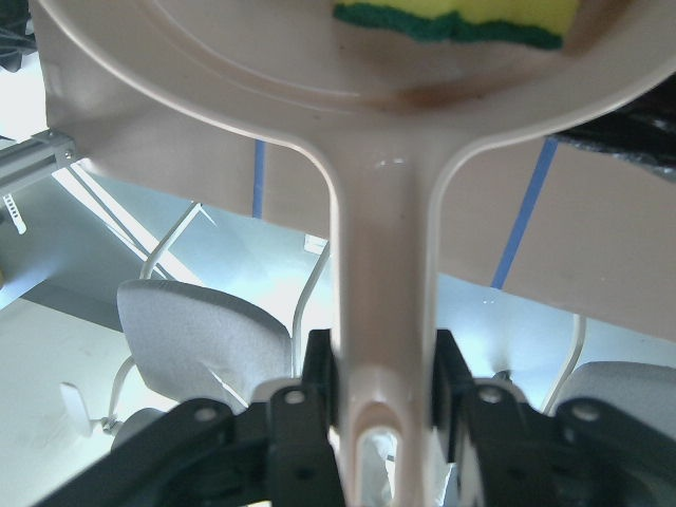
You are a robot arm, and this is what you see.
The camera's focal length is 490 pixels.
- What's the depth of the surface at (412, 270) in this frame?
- About 12.8 cm.
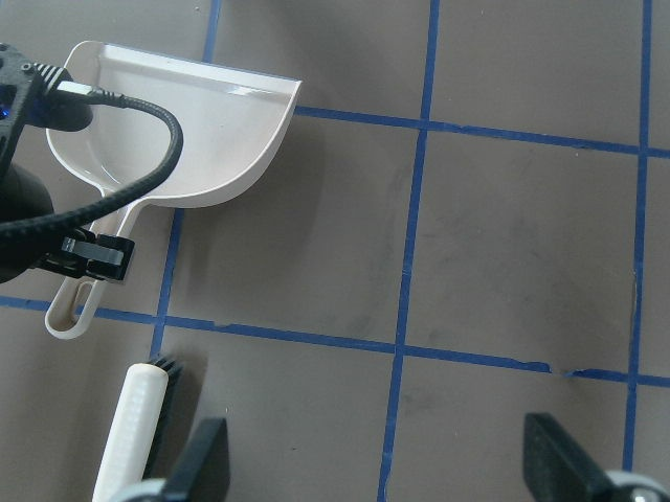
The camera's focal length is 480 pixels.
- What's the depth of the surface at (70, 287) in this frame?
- About 38.9 cm.
